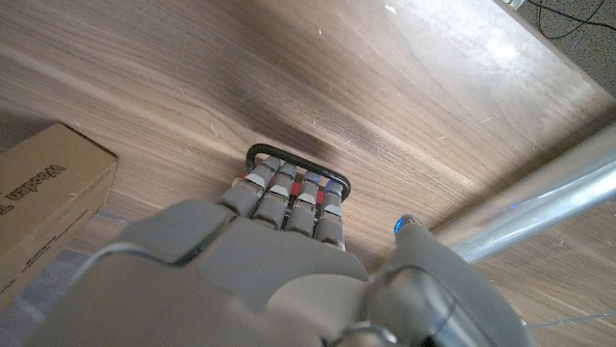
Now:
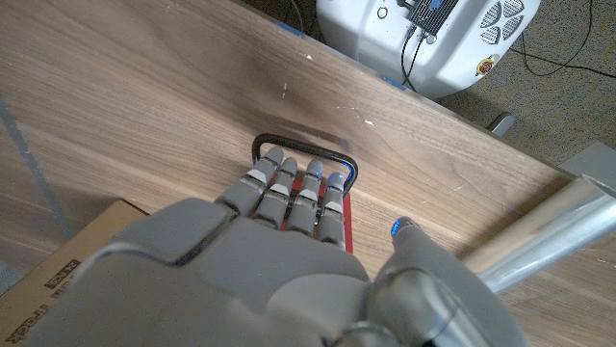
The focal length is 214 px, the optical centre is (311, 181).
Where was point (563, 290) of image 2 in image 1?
[564, 248]
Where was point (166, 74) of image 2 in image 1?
out of view
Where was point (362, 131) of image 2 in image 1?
[380, 24]
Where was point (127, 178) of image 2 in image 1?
[63, 92]
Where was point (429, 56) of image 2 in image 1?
out of view
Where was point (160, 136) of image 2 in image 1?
[96, 22]
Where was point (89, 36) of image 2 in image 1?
out of view
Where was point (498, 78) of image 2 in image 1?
hidden
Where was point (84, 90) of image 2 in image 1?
out of view
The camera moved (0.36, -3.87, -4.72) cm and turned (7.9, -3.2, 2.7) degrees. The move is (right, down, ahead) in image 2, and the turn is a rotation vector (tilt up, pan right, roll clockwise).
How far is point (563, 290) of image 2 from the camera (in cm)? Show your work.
In image 1: (564, 248)
Lens distortion: small, but non-square pixels can throw off triangulation
Estimated depth ≈ 30.3 cm
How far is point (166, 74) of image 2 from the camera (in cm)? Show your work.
In image 1: out of view, so can't triangulate
Estimated depth ≈ 20.4 cm
